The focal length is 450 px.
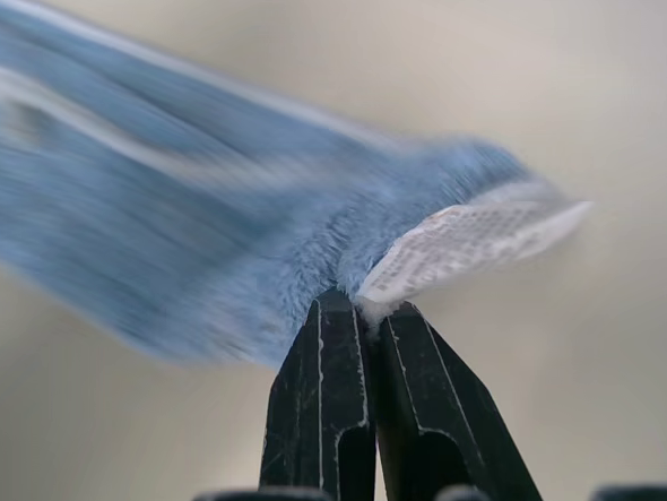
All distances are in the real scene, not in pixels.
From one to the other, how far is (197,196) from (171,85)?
5.1cm

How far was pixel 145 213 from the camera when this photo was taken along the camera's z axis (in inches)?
5.98

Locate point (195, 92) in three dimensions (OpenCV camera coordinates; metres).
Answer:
(-0.053, -0.061, 0.171)

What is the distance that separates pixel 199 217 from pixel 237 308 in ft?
0.130

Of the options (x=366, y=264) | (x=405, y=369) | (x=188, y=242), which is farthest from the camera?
(x=188, y=242)

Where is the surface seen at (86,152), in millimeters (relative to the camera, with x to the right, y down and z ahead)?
(-91, -36, 161)

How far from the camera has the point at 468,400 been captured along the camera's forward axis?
0.064 meters

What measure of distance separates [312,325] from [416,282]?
2.5 cm

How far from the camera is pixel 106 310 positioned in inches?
5.51

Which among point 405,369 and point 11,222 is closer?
point 405,369

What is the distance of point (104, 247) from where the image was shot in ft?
0.489

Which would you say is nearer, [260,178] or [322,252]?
[322,252]

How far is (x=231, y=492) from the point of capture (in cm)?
4.8

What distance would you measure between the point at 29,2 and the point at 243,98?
11.7 centimetres

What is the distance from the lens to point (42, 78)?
0.552 ft

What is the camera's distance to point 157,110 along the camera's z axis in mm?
166

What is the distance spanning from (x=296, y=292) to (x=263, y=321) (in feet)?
0.046

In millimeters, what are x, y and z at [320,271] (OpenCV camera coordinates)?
(-3, 5, 111)

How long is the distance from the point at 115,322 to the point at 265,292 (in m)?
0.053

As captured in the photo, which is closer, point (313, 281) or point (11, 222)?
point (313, 281)

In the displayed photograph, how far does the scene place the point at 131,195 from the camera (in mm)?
155

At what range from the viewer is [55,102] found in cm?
16.6

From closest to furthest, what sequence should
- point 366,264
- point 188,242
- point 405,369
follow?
point 405,369 < point 366,264 < point 188,242
